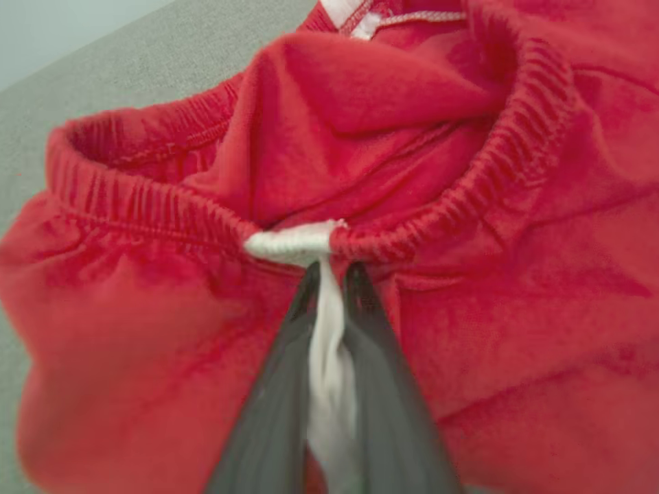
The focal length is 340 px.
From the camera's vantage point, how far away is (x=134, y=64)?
186 millimetres

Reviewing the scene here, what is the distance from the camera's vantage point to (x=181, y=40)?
0.185 meters

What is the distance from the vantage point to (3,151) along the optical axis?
0.546 feet

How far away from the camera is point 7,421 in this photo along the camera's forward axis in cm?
10.0

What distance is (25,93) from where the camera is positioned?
191 millimetres

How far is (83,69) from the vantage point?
0.194 meters

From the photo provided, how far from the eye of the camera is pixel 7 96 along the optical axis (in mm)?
193
